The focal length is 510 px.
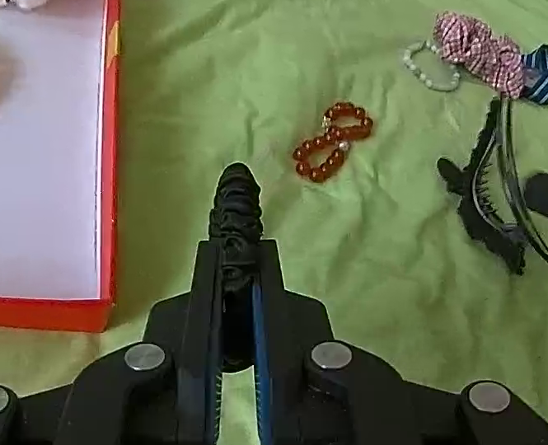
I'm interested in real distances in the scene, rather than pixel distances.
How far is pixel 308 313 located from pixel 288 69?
220mm

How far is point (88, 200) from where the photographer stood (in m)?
0.202

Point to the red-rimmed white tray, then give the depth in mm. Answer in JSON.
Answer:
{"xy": [105, 108], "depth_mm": 214}

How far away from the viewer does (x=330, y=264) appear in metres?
0.233

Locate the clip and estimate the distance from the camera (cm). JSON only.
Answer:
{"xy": [486, 201], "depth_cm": 28.0}

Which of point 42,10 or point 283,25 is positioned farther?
point 283,25

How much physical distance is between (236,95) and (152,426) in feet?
0.713

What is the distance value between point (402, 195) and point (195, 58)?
0.139 metres

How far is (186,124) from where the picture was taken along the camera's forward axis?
0.244 metres

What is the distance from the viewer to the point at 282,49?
30.1cm

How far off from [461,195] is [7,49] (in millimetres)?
265

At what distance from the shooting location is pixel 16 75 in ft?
0.713

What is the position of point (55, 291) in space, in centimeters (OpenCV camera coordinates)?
(-8.0, 2.8, 17.5)

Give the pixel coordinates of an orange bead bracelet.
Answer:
(334, 143)

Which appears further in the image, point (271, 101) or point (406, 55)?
point (406, 55)

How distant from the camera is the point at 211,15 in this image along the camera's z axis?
0.295m

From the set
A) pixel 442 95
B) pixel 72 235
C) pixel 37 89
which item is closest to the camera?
pixel 72 235

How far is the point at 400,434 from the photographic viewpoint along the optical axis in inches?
2.71

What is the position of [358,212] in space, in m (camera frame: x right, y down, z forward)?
(0.043, -0.005, 0.257)

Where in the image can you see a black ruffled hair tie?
(239, 209)

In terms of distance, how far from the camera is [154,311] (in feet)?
0.329
